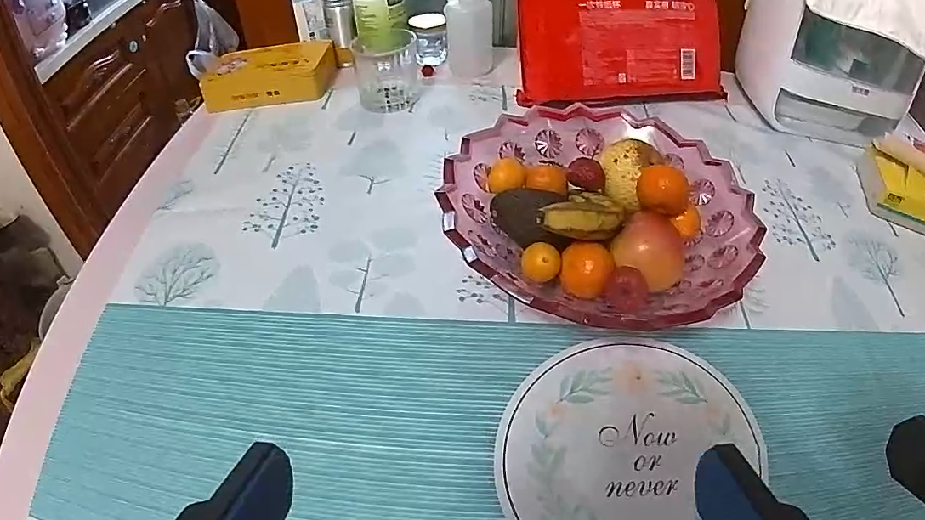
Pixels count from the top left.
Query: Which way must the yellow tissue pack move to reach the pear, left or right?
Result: left
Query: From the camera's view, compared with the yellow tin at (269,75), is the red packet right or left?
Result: right
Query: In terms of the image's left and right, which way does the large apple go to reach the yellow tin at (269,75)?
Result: left
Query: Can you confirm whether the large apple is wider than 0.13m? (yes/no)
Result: no
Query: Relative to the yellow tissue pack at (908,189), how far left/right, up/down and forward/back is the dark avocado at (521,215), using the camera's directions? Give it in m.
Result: left 0.491 / down 0.069 / back 0.056
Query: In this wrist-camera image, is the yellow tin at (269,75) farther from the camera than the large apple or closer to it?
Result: farther
